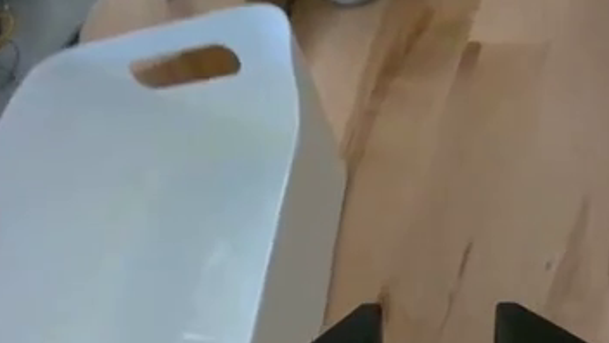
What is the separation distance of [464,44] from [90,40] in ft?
0.794

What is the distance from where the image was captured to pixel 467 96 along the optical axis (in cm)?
27.2

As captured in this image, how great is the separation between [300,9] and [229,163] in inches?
4.99

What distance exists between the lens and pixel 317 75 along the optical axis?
32.9 cm

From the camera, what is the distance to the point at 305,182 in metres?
0.221

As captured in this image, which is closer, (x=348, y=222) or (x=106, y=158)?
(x=348, y=222)

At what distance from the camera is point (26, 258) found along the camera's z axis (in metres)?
0.259

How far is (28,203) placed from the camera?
26.4 centimetres

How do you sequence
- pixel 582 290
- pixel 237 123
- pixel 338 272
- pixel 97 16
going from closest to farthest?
pixel 582 290, pixel 338 272, pixel 237 123, pixel 97 16

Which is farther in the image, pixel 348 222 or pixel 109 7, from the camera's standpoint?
pixel 109 7

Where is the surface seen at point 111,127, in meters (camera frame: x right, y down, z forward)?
(-0.095, -0.021, 0.299)

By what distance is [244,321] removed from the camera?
24.8 cm

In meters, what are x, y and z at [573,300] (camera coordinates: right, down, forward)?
(0.099, 0.047, 0.191)

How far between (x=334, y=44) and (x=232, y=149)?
0.092 m

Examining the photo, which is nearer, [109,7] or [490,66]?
[490,66]

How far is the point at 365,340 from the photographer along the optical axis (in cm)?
8.5

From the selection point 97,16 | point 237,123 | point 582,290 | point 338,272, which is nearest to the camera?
point 582,290

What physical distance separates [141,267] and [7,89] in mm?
2679

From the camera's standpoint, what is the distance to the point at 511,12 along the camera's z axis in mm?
293

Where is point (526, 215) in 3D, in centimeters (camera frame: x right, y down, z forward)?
(9.1, 1.8, 22.0)

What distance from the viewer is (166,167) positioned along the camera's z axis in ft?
1.039

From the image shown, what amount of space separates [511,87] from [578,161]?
0.055 metres

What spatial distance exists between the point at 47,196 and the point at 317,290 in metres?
0.135
